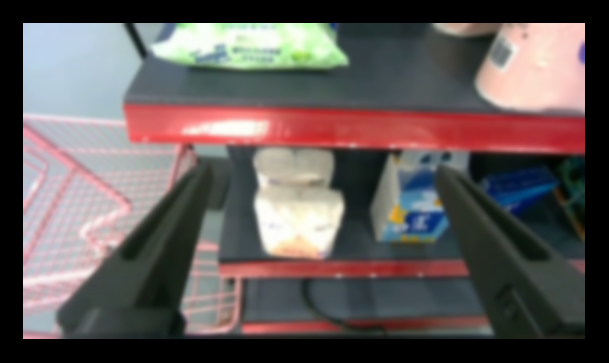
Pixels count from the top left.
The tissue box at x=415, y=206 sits 54.9 cm from the camera.
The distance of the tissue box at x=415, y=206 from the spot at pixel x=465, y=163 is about 11.7 cm.
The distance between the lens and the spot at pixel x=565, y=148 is 32.6 cm.
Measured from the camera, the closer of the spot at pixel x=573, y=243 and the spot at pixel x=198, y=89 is the spot at pixel x=198, y=89.
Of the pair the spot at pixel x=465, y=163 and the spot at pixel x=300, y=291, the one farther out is the spot at pixel x=300, y=291.
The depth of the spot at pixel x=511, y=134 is 31.8 cm.
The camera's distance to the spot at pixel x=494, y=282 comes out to 8.8 cm.
